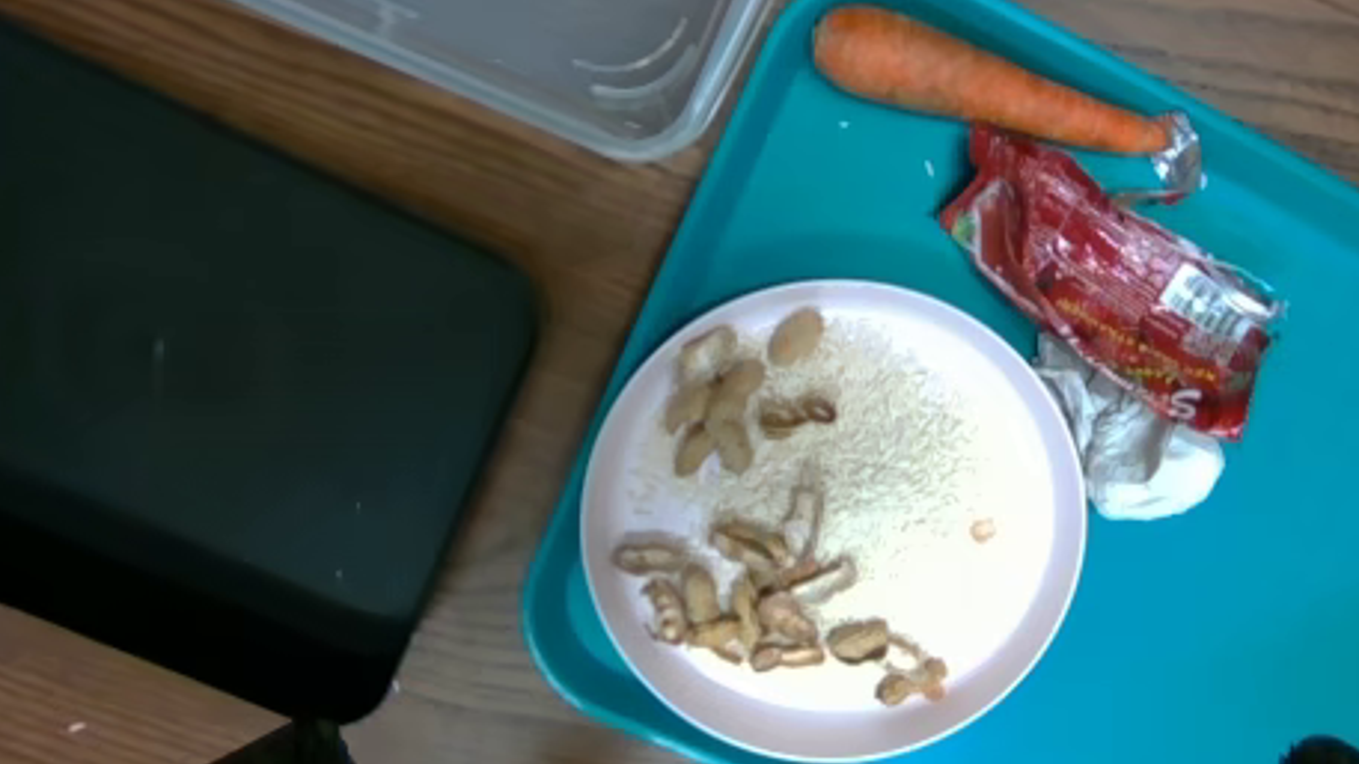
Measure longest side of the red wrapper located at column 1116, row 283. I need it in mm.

122

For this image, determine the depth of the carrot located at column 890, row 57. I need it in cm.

31.7

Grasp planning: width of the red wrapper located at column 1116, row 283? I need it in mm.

54

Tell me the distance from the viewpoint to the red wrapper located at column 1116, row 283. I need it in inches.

13.6

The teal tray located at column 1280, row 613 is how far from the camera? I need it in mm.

393

